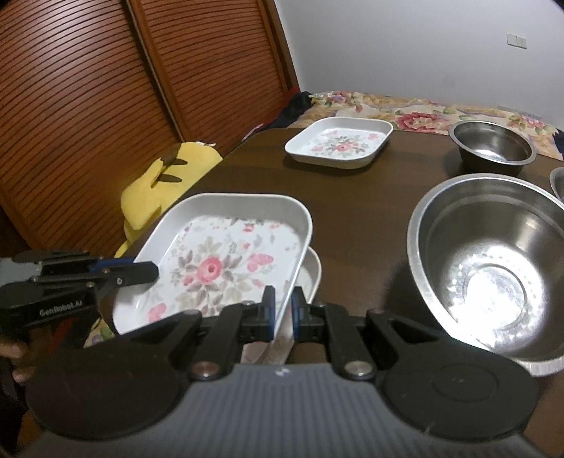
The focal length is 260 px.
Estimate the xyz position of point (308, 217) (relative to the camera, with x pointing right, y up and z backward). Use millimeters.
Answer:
(16, 10, -169)

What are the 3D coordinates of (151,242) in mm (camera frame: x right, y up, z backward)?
(-111, -8, -195)

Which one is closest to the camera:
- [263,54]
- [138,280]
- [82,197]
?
[138,280]

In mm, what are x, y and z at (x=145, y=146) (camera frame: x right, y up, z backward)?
(-463, 288, -739)

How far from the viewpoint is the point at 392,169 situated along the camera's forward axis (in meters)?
0.296

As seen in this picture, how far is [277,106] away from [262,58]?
0.267 m

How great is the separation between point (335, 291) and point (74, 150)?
783 millimetres

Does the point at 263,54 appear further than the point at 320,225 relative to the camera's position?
Yes

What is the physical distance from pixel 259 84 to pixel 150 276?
1142mm

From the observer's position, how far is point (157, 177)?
69.6cm

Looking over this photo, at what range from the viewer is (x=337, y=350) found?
0.064 meters

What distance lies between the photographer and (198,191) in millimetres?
392

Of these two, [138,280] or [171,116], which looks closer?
[138,280]

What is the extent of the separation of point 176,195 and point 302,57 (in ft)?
6.023

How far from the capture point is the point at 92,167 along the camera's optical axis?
0.602 metres

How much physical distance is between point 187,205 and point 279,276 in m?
0.110

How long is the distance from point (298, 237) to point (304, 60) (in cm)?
222.2

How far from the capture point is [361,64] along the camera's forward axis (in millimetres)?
1636

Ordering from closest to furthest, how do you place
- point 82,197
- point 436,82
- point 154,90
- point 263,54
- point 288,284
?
point 288,284, point 82,197, point 154,90, point 263,54, point 436,82

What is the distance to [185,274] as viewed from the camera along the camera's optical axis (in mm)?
186

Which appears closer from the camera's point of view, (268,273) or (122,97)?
(268,273)

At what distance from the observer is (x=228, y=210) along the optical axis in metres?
0.209

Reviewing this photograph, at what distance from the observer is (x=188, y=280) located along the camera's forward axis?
183 mm
